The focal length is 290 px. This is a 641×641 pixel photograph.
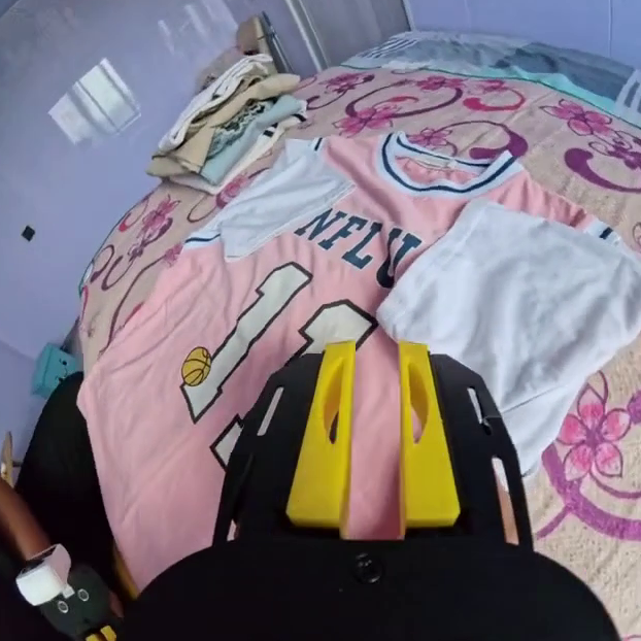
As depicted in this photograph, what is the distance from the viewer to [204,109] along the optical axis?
442 mm

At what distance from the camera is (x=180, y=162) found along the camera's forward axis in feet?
1.594

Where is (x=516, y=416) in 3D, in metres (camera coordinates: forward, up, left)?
(0.146, -0.059, -0.121)

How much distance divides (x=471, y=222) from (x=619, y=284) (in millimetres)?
146

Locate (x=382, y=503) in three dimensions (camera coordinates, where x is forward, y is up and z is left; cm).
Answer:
(17.3, -12.6, -3.9)

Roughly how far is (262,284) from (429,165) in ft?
0.795

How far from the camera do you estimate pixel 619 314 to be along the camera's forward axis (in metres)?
0.132

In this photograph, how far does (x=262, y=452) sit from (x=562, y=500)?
193mm

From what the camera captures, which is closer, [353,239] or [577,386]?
[577,386]

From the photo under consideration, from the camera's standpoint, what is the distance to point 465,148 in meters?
0.305

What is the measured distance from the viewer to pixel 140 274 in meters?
0.499

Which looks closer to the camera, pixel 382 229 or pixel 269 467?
pixel 269 467

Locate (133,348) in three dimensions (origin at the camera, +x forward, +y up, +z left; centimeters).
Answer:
(38.7, -3.5, 27.7)

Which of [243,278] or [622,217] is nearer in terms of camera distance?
[622,217]

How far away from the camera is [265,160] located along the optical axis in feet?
1.730

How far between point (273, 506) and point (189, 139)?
2.007 feet

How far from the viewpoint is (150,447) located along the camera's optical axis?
11.26 inches

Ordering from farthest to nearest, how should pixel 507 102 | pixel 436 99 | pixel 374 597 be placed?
pixel 436 99, pixel 507 102, pixel 374 597

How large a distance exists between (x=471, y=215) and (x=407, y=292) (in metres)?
0.118

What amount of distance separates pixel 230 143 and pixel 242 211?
7.78 inches

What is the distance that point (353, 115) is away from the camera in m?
0.478

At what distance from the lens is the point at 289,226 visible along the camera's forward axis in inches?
14.34

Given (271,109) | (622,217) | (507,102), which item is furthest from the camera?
(271,109)
